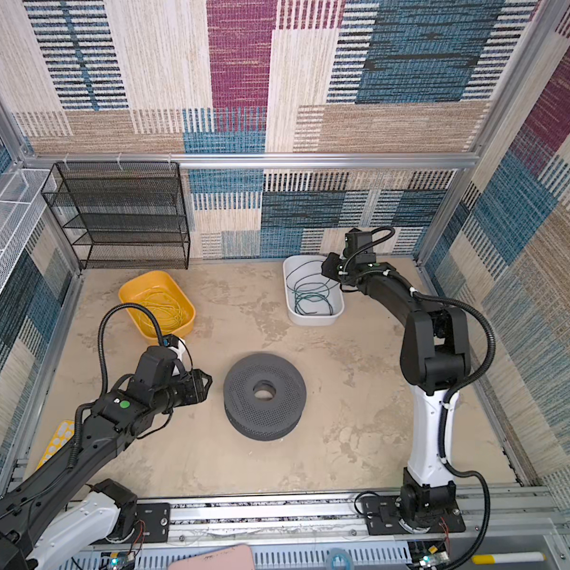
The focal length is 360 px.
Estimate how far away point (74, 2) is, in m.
0.712
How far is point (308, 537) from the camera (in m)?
0.727
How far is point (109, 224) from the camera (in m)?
1.143
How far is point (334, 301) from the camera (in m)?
1.114
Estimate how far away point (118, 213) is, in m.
1.121
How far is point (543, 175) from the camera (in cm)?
78.2
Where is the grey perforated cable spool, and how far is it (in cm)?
(258, 419), 81.3 cm
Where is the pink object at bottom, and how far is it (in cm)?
(240, 557), 68.7 cm
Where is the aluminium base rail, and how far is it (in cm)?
(502, 530), 70.9 cm
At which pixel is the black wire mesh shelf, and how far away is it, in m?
(114, 215), 1.126 m
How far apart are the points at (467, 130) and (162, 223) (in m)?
0.893
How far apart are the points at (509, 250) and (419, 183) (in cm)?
32.0
